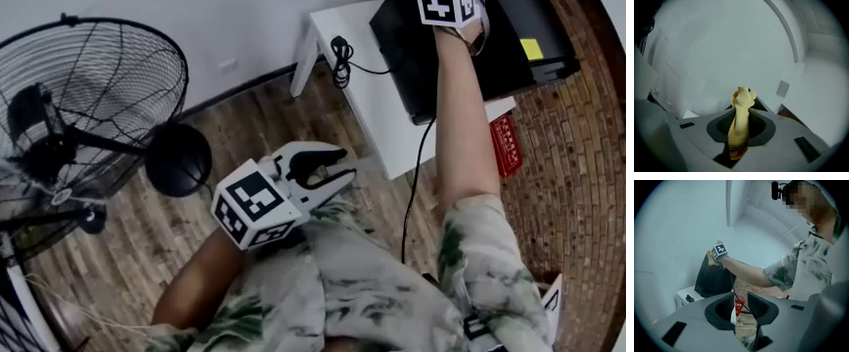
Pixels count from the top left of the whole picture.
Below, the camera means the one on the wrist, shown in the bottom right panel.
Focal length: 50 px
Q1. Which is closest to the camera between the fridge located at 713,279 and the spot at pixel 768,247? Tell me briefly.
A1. The fridge located at 713,279, it seems.

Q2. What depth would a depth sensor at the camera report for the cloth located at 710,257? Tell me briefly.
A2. Roughly 0.41 meters.

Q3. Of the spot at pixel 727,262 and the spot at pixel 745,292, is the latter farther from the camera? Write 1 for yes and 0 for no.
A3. 1

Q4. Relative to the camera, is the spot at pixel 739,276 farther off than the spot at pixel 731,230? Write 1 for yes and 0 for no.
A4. 0

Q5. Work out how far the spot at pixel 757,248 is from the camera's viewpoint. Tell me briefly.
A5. 1.34 meters, roughly.

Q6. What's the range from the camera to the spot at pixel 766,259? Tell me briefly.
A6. The camera is 1.36 meters from the spot at pixel 766,259.

